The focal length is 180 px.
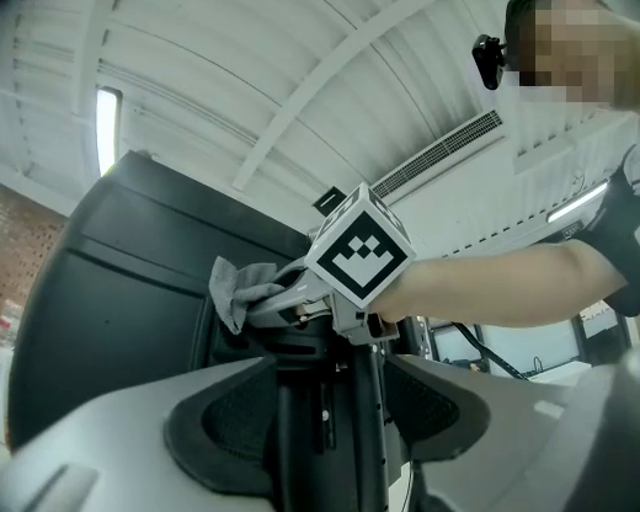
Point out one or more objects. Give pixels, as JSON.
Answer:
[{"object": "pole", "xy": [368, 474]}]

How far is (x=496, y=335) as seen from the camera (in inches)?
90.38

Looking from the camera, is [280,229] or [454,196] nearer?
[280,229]

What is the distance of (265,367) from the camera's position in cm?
7.8

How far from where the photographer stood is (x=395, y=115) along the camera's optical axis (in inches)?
47.58

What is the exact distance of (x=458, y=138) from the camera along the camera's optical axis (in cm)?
106.3

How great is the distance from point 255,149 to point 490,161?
193.2 cm

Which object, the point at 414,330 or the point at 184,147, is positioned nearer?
the point at 414,330

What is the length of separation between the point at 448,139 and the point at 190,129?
204.1 cm

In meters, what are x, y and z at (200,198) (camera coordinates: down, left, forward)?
(-0.123, 0.254, 0.355)

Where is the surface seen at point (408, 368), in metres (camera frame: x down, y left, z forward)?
(0.047, -0.036, 0.064)

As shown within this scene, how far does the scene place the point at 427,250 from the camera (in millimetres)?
2937

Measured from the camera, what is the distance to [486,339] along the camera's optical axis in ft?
7.898

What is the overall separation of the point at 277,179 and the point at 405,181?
1.173 m

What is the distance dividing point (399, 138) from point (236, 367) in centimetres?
182.6

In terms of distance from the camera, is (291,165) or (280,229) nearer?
(280,229)

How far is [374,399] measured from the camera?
0.231 m

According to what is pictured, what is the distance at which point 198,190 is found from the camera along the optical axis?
0.366 metres
